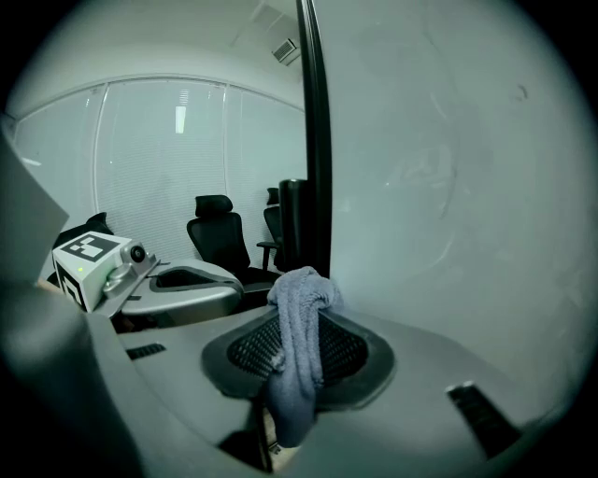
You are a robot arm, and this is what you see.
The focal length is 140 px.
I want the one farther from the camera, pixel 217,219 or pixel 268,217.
The more distant is pixel 268,217.
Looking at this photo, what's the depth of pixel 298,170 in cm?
166 cm or so.
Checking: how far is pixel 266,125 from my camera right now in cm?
Around 125 cm.
